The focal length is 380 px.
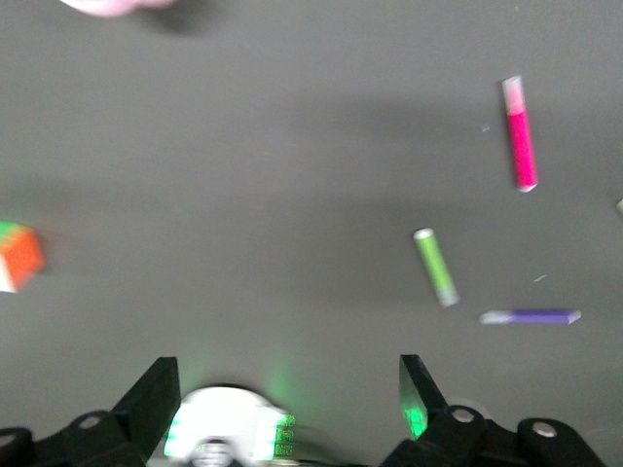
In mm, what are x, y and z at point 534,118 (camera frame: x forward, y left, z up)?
(400, -236, 128)

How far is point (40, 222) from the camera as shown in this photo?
18.63 inches

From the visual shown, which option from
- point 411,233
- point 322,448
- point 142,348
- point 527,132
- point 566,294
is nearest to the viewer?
point 527,132

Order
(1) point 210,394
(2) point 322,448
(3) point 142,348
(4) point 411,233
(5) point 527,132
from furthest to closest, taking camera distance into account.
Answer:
(2) point 322,448 > (1) point 210,394 > (3) point 142,348 > (4) point 411,233 > (5) point 527,132

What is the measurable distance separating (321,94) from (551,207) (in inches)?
12.20

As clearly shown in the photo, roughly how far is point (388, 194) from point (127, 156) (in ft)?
1.000

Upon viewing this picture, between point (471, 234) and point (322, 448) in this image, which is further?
point (322, 448)

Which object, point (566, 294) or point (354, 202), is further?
point (566, 294)

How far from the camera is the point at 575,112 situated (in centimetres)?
39.7

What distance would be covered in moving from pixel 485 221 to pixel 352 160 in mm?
186

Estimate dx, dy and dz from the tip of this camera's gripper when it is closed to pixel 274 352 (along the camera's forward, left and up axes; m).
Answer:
(0.430, 0.053, -0.119)

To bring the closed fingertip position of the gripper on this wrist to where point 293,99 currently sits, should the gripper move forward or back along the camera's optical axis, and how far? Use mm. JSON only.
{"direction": "forward", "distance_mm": 228}

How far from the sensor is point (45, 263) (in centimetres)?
50.7

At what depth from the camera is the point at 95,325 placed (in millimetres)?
569

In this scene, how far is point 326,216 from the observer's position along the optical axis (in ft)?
1.526

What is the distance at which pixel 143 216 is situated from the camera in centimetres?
46.7

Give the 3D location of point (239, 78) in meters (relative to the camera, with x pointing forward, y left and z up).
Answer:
(0.381, 0.076, 0.162)

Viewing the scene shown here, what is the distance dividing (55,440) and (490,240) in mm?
483

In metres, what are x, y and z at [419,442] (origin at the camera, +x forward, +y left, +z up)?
(0.088, -0.025, -0.048)

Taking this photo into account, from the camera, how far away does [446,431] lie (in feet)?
0.322

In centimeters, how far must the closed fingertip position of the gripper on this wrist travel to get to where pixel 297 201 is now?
30.9

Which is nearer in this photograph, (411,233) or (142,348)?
(411,233)

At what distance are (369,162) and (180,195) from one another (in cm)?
22.6

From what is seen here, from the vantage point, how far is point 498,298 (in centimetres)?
53.2

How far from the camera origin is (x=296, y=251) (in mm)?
493

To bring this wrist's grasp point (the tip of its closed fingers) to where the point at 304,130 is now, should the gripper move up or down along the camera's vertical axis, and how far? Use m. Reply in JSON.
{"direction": "up", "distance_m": 0.178}

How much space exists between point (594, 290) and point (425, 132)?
349 mm
